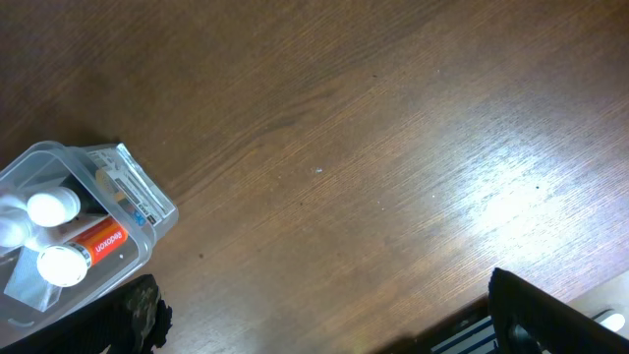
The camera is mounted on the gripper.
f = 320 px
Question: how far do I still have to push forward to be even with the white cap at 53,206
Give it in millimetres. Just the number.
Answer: 146

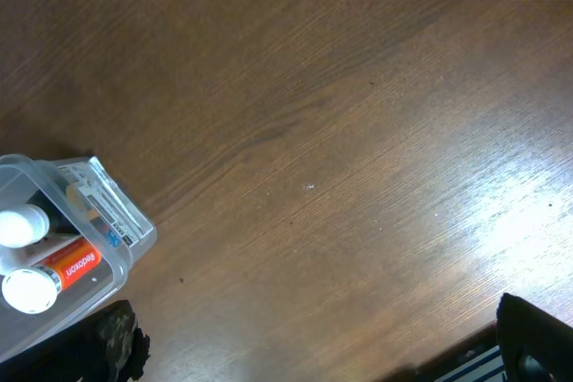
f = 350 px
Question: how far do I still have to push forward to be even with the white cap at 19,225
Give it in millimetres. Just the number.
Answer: 147

